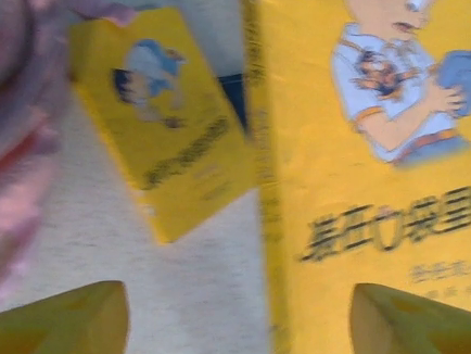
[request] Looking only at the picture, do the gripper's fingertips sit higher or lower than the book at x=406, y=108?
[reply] lower
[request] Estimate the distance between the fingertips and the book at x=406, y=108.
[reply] 11 cm
